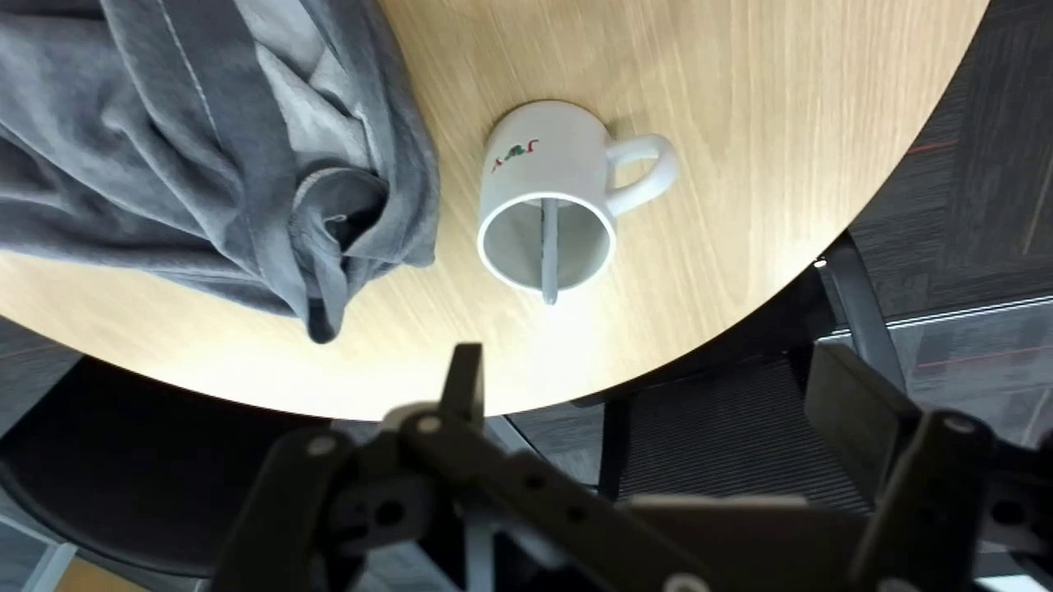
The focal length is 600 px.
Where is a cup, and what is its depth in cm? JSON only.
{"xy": [543, 152], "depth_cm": 38.3}
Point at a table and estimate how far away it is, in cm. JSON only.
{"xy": [781, 108], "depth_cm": 42.3}
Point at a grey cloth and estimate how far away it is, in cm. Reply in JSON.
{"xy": [206, 140], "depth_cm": 39.2}
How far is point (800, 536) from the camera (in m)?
0.089
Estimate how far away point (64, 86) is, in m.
0.343
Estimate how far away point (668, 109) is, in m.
0.427
